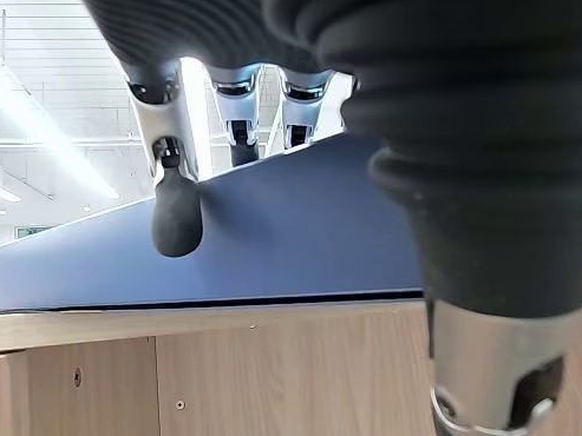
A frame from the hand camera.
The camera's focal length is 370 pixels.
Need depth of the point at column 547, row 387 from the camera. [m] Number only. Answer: 0.071
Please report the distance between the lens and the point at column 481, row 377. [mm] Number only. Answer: 72
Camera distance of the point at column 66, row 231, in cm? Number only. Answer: 16.2
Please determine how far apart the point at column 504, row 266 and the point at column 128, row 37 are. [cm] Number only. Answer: 8.6
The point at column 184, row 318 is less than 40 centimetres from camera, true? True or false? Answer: true
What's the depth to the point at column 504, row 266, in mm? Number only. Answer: 62
